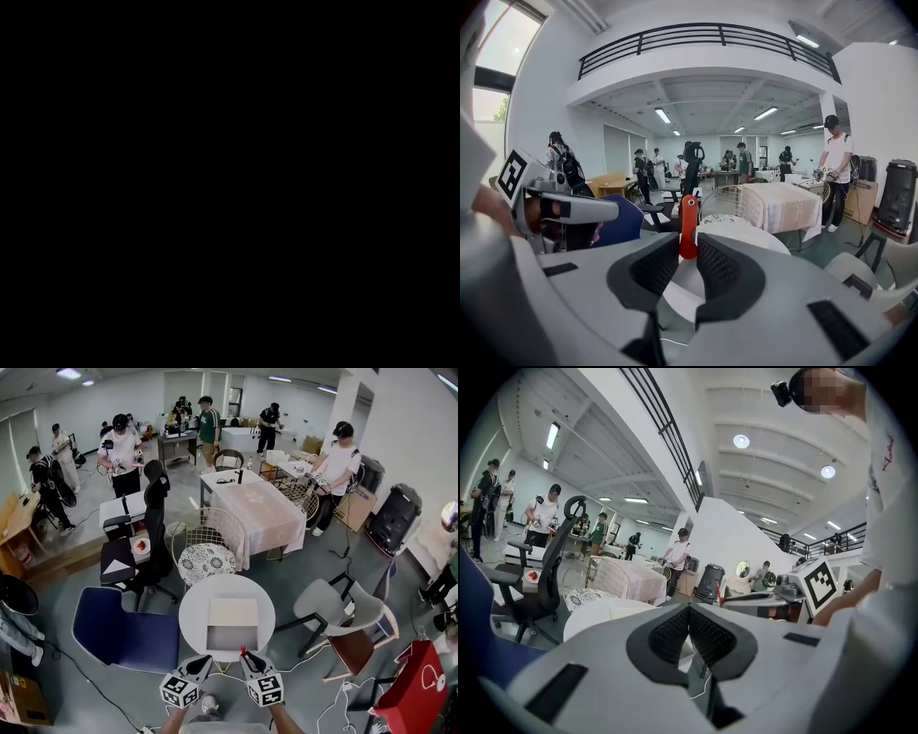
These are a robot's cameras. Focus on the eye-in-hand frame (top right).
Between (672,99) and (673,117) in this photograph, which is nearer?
(672,99)

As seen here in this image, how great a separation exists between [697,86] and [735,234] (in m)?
2.945

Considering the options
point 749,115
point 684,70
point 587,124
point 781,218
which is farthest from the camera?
point 749,115

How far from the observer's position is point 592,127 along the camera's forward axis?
7.776ft

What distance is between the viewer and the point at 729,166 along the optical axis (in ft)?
13.457

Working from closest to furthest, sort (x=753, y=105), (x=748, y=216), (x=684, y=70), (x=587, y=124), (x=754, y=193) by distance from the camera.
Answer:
(x=754, y=193), (x=748, y=216), (x=684, y=70), (x=587, y=124), (x=753, y=105)

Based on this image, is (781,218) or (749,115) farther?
(749,115)

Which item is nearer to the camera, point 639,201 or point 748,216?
point 748,216

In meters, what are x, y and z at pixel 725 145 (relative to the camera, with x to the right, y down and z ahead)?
(1.590, -1.617, 4.807)

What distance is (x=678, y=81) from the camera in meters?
1.950

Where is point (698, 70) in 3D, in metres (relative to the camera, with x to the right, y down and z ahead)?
(0.135, -1.693, 1.327)

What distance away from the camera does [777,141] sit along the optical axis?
4.485 m

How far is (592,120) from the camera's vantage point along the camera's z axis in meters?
2.315

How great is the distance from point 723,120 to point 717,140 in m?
0.848

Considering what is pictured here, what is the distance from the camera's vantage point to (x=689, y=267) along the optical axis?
35.0 cm

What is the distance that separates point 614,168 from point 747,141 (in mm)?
5393

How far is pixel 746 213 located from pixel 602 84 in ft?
9.809

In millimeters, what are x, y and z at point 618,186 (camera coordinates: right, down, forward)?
(-1769, 112, 2727)

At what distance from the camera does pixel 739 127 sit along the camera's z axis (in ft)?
14.918

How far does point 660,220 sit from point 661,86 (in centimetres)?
240.8

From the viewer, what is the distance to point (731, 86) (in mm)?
2108

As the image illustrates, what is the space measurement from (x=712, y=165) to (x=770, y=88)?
3.514 metres

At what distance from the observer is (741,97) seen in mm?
2498
